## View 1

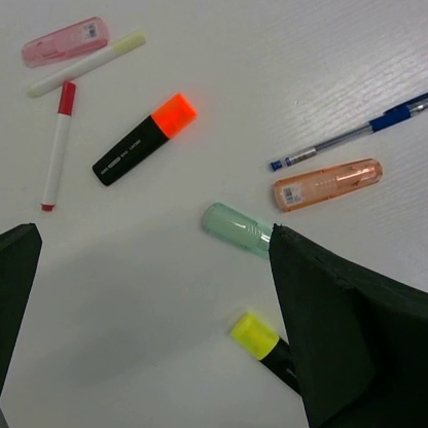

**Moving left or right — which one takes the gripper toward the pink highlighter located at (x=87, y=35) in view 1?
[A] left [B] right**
[A] left

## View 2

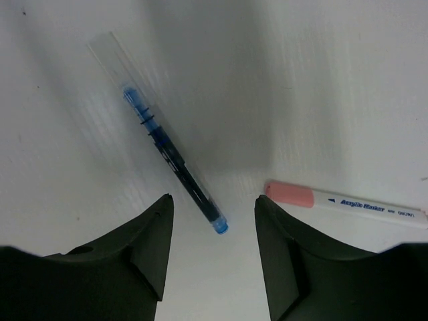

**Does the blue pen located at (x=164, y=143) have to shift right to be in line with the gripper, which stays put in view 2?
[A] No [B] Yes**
[B] Yes

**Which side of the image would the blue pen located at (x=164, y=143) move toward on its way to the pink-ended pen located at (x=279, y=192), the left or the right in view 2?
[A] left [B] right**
[B] right

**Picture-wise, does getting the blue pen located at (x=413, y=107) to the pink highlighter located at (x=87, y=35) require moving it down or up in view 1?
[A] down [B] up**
[B] up

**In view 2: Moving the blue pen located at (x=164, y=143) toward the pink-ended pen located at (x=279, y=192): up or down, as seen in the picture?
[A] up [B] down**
[B] down

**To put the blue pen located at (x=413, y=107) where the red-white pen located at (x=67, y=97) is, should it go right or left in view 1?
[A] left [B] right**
[A] left

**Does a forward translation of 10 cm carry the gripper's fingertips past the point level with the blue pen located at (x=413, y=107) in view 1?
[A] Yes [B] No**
[B] No

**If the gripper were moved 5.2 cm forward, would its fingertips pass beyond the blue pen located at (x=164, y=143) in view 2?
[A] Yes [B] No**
[A] Yes

